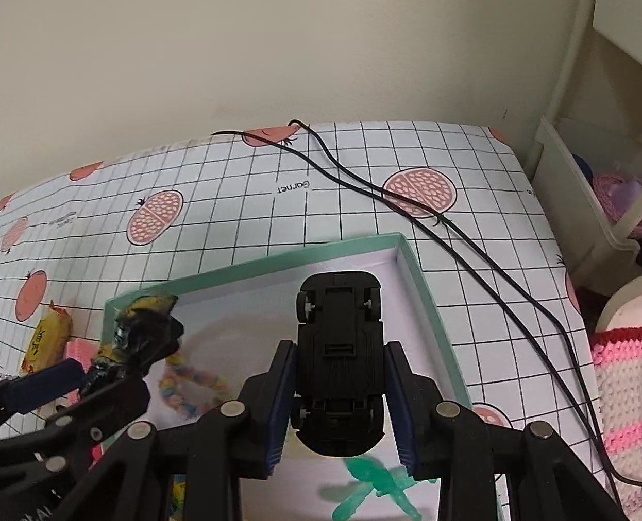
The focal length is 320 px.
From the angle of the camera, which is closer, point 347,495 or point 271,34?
point 347,495

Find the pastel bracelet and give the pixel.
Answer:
(190, 387)

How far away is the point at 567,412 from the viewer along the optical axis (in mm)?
155

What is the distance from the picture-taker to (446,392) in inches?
6.80

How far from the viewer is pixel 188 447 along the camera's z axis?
67mm

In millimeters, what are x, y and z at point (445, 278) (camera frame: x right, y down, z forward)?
(92, 13, 223)

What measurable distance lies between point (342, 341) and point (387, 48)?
0.331 m

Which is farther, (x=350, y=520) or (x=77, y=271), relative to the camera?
(x=77, y=271)

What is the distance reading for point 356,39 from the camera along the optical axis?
291 millimetres

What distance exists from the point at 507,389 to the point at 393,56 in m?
0.350

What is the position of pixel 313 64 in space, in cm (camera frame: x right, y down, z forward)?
(-1.2, -22.8, 32.0)

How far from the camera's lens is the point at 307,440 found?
0.339 feet

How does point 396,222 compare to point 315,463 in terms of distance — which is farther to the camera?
point 396,222

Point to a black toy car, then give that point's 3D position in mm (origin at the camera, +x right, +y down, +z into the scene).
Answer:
[338, 361], at (6, 37, 113)

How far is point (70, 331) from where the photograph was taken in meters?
0.224

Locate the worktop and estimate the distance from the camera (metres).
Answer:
(226, 211), 0.279 metres

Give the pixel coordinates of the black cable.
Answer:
(492,264)

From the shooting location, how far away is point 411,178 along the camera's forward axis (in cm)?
28.0

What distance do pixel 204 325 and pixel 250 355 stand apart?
43 millimetres

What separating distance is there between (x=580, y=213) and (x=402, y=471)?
12.58 inches

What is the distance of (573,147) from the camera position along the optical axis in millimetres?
328
